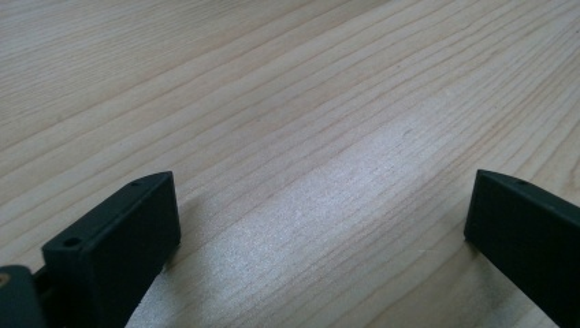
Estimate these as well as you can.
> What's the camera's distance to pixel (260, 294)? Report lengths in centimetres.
about 10.4 centimetres
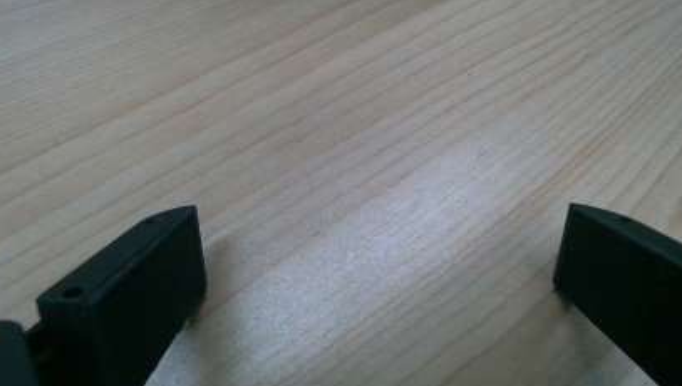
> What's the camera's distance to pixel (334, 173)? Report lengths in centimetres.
about 13.1 centimetres
